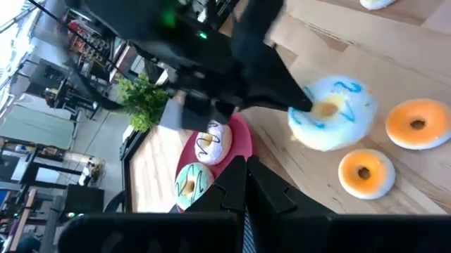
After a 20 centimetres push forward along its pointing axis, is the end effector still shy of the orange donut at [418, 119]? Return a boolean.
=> False
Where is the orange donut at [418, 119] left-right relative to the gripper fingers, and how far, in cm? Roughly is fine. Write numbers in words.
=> Right seventeen centimetres.
